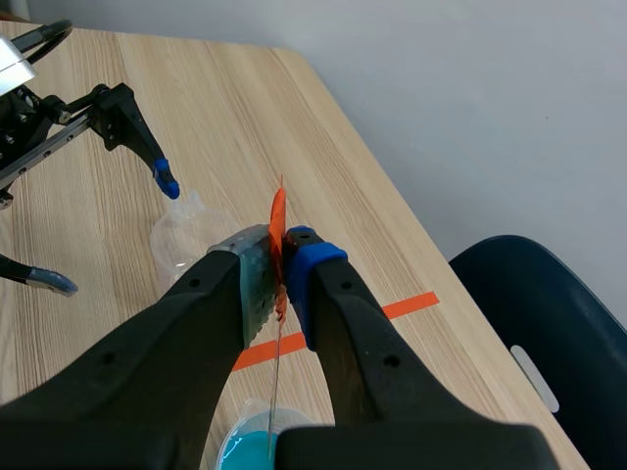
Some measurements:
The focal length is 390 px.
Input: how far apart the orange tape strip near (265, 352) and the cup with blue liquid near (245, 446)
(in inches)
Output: 4.0in.
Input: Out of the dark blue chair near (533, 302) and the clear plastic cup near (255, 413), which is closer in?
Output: The clear plastic cup.
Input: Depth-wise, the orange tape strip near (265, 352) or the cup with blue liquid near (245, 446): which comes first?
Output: The cup with blue liquid.
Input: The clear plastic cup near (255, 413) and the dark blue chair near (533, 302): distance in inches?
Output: 18.0in.
